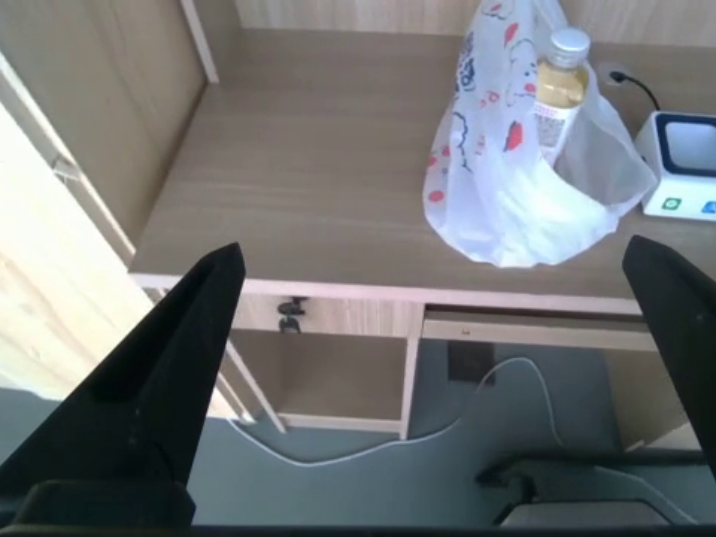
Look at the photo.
I'd like the distance from the camera to the point at <409, 60>. I need it in millimetres.
=> 746
How far is the point at <445, 191> from the point at <379, 504>, in millimetres?
=> 773
How far is the point at <361, 146> located from the point at <409, 60>, in millimetres?
=> 204
How far into the scene is the point at <55, 255>, counting from the camera, in millimetres?
=> 607
